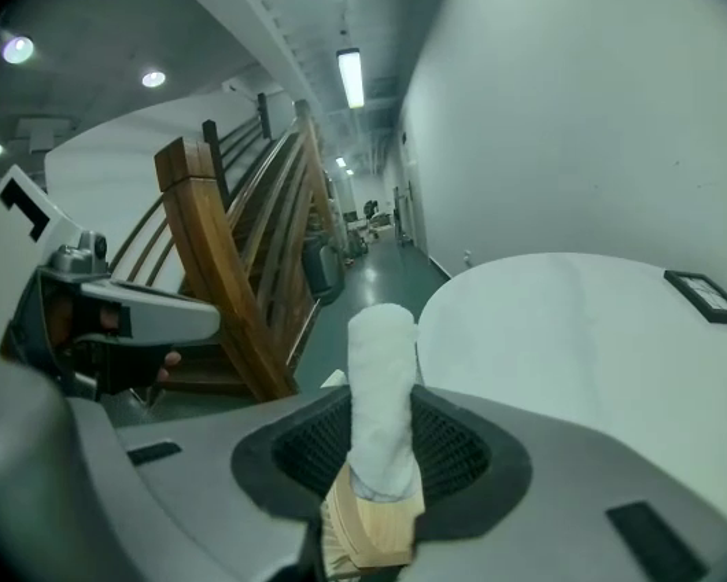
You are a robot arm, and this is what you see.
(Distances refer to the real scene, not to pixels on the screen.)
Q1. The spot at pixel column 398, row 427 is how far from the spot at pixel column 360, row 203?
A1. 170.9 inches

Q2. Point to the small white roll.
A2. column 383, row 385

